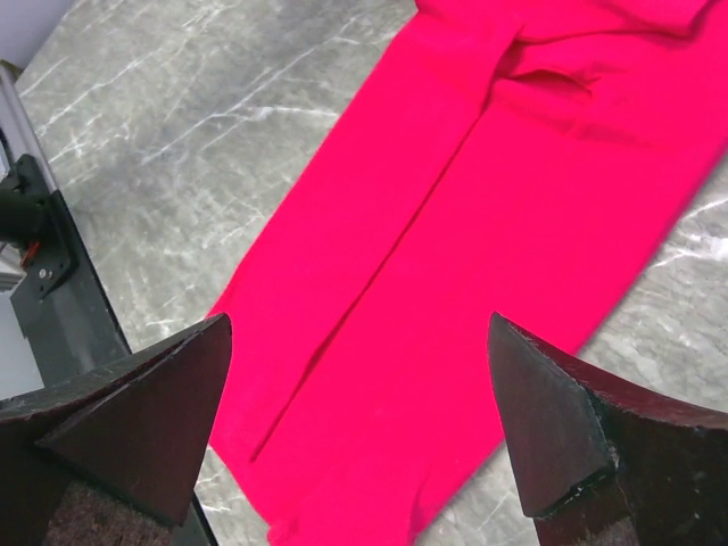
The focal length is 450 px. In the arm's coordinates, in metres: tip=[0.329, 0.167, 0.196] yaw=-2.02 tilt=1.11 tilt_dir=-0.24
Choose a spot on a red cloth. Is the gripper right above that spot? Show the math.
Red cloth: pixel (524, 145)
Going straight down, the gripper lands at: (472, 343)
Offset right in the image ≈ 0.044 m
Offset up in the image ≈ 0.138 m
Image right, in the arm's axes = (cos(yaw), sin(yaw)) = (cos(-2.02), sin(-2.02)) = (-0.434, -0.901)
Image up, in the arm's axes = (-sin(yaw), cos(yaw)) = (0.901, -0.434)
Move = offset right × image right + offset up × image up = 0.044 × (-0.434, -0.901) + 0.138 × (0.901, -0.434) = (0.105, -0.100) m
Goal = tip + move = (0.329, 0.167) + (0.105, -0.100) = (0.434, 0.067) m
Distance to move = √(0.105² + (-0.100)²) = 0.145 m
Lined up (within 0.02 m)? 0.145 ≥ 0.02, so no
